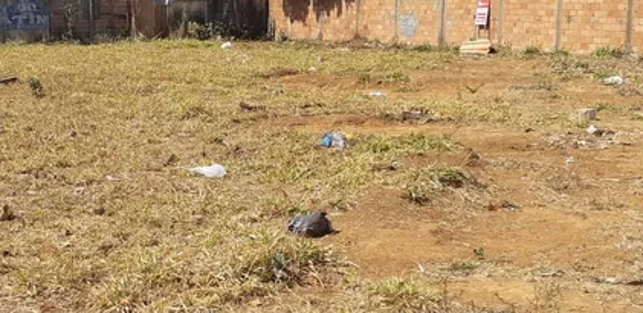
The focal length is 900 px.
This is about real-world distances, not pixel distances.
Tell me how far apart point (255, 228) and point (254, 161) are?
1.96 m

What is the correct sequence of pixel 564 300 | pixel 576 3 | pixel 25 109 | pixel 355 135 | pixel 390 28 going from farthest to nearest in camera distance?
pixel 390 28 > pixel 576 3 > pixel 25 109 > pixel 355 135 > pixel 564 300

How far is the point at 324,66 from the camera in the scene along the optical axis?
14.9m

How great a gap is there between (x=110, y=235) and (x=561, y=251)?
235cm

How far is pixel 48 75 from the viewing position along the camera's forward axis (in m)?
13.0

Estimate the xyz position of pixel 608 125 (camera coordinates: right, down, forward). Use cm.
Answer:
(264, -27, 865)

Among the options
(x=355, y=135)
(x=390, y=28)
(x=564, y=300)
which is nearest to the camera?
(x=564, y=300)

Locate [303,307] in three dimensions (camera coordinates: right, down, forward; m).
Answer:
(-0.08, 0.64, 3.76)

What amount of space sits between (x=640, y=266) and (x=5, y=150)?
490 centimetres

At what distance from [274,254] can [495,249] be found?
123cm

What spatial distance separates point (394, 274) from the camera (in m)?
4.23

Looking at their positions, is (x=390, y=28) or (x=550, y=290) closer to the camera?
(x=550, y=290)

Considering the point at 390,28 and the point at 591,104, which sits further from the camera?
the point at 390,28

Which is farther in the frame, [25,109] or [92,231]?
[25,109]

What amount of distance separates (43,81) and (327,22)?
453 inches

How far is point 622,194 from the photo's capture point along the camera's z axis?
19.5ft

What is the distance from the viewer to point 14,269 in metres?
4.13

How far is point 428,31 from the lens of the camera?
19.6 metres

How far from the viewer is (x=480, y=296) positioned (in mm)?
3932

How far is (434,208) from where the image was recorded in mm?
5438

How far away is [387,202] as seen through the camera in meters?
5.48

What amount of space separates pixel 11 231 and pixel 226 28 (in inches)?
769

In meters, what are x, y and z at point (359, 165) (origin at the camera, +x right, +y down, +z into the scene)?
(0.26, 0.07, 6.31)
